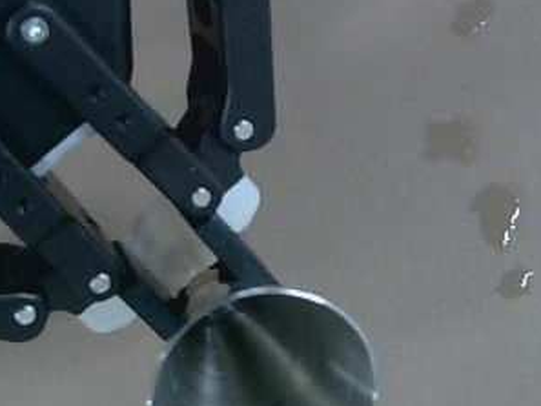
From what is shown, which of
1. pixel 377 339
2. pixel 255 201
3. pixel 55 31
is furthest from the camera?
pixel 377 339

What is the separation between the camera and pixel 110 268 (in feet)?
0.616

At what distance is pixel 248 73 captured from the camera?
182mm

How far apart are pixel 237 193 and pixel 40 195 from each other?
4.7cm

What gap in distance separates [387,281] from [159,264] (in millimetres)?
159

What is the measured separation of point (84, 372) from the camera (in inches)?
13.26

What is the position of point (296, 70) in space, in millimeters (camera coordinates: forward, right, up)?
(350, 10, 55)

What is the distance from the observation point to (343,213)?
346 mm

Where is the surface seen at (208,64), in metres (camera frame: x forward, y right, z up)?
(0.190, -0.014, 0.031)

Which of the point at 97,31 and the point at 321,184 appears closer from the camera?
the point at 97,31

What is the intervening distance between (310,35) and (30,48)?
8.11 inches

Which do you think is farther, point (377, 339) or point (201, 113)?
point (377, 339)

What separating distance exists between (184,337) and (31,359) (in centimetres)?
17.9

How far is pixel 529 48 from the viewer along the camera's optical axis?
1.159 feet

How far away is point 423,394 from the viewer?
0.341 m

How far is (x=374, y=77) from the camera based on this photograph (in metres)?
0.350

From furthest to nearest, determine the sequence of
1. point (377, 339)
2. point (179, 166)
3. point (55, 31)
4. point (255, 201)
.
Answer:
point (377, 339) > point (255, 201) > point (179, 166) > point (55, 31)

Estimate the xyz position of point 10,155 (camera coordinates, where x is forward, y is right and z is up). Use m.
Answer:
(0.165, -0.052, 0.010)

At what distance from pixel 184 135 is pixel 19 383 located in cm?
18.7

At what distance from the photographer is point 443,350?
343mm

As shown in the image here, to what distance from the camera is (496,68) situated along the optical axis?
35.2cm

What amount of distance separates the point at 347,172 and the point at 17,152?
0.643 feet

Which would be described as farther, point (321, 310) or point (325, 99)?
point (325, 99)
